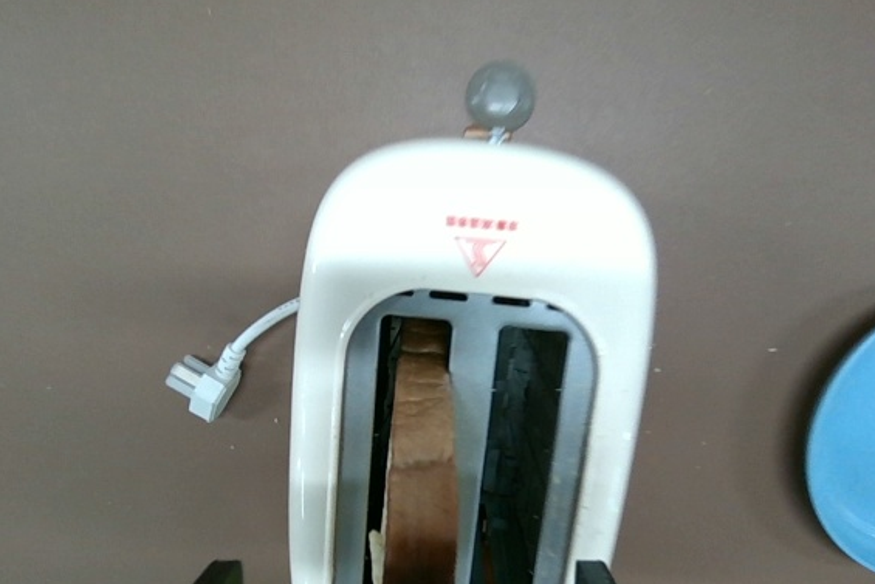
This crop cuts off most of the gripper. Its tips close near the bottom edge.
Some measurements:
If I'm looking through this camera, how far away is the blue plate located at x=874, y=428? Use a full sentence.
Relative to the camera, the blue plate located at x=874, y=428 sits at a depth of 38.0 centimetres.
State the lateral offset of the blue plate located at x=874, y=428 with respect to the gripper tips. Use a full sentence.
Lining my fingers up with the blue plate located at x=874, y=428 takes a sideways move of 28.2 centimetres right.
